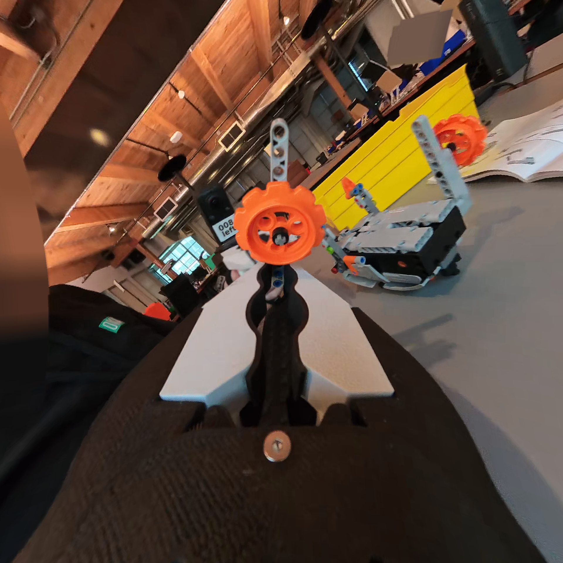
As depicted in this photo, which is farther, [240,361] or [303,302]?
[303,302]

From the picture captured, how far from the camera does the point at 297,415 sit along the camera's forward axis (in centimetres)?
18.6

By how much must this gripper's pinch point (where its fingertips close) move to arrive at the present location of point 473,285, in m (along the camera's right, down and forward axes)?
(0.153, 0.016, 0.033)

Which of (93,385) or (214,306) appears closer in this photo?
(214,306)

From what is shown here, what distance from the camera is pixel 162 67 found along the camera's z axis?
276.7cm

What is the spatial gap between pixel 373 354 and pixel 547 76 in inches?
23.44

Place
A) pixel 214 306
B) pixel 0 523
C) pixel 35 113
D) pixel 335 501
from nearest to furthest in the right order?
pixel 335 501
pixel 214 306
pixel 0 523
pixel 35 113

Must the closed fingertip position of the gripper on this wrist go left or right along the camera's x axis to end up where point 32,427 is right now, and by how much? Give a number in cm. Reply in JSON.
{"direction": "left", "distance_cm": 22.0}

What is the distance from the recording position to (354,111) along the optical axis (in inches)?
162.65

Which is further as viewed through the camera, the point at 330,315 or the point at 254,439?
the point at 330,315

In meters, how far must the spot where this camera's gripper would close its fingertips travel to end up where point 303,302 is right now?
0.06

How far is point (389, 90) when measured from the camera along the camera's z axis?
295.0 centimetres

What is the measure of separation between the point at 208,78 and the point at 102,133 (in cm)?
222.1

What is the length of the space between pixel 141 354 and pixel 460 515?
363 millimetres

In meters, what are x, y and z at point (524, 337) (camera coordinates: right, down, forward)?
(0.140, 0.032, 0.136)

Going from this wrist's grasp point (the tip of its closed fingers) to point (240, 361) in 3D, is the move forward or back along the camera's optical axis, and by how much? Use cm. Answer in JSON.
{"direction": "back", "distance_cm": 8.0}

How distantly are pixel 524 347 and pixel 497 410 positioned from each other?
0.04 meters

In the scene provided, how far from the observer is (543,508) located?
0.296 ft

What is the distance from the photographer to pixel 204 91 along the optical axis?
4575 mm

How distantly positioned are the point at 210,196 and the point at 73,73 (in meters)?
3.29

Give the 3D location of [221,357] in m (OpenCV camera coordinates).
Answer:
(-0.019, 0.024, 0.074)

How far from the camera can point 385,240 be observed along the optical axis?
0.20m

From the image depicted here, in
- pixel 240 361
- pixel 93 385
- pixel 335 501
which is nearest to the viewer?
pixel 335 501

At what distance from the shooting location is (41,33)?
2114 mm

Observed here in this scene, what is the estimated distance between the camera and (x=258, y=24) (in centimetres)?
402.3

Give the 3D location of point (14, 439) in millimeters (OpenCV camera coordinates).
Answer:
(-225, 133, 199)

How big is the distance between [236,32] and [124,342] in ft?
18.45
